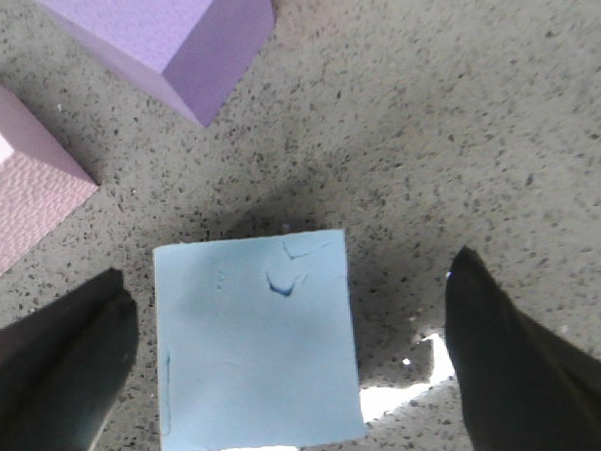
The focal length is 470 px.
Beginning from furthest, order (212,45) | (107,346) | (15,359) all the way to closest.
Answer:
(212,45)
(107,346)
(15,359)

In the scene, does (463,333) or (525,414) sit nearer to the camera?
(525,414)

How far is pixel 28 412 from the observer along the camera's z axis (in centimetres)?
6.7

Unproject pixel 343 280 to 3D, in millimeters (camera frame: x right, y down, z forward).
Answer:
(13, 17, 144)

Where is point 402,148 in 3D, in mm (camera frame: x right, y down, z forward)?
(45, -34, 209)

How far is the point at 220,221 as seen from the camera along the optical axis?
0.682 ft

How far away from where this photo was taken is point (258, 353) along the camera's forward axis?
0.465 ft

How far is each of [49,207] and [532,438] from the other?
0.187 metres

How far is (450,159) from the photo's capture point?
20.7 cm

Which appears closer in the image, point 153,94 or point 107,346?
point 107,346

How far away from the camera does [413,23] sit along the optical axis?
0.217 meters

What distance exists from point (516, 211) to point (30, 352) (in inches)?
7.45

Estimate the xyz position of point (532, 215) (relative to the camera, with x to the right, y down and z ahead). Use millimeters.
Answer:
(99, -4, 202)

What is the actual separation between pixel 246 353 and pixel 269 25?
5.72 inches

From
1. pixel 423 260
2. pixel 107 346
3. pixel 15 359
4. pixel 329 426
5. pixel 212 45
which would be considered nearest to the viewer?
pixel 15 359

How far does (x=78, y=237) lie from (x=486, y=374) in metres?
0.180

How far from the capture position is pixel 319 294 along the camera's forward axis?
0.471ft

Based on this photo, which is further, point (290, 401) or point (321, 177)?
point (321, 177)

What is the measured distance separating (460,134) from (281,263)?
0.112 metres

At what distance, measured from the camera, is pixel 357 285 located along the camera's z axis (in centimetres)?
20.2

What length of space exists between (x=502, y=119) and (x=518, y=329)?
0.501 ft

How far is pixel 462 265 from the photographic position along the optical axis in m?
0.102

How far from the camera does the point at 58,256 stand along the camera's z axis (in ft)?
0.686
